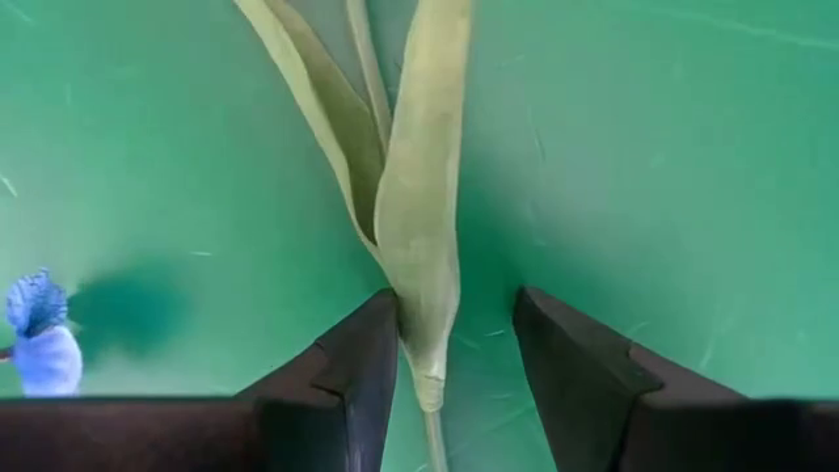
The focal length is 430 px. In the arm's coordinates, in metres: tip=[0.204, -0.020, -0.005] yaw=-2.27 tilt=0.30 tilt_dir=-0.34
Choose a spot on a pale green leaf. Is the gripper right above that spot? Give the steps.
Pale green leaf: pixel (418, 315)
Going straight down, the gripper lands at: (458, 305)
Error right in the image ≈ -0.009 m
Error up in the image ≈ -0.001 m
Image right, in the arm's axes = (cos(yaw), sin(yaw)) = (cos(-2.27), sin(-2.27)) = (-0.644, -0.765)
Image up, in the arm's axes = (-sin(yaw), cos(yaw)) = (0.765, -0.644)
Move = error right × image right + error up × image up = -0.009 × (-0.644, -0.765) + (-0.001) × (0.765, -0.644) = (0.005, 0.008) m
New position = tip + move = (0.204, -0.020) + (0.005, 0.008) = (0.209, -0.012) m
Length of the move = √(0.005² + 0.008²) = 0.009 m
Lined up (within 0.02 m)? 0.009 < 0.02, so yes
